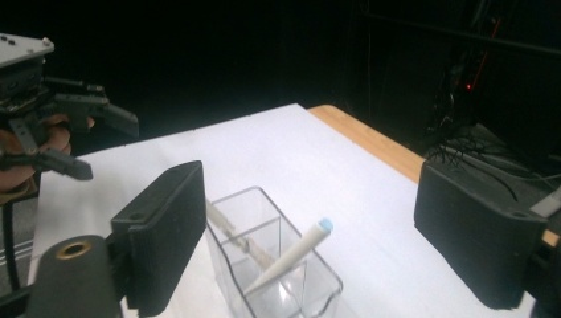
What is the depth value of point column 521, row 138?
165.3 centimeters.
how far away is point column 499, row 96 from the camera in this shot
180.1 centimeters.
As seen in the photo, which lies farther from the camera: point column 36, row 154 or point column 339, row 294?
Point column 36, row 154.
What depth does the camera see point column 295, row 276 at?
23.8 centimeters.
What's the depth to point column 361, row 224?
38.0 centimeters.
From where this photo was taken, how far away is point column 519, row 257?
6.4 centimeters.
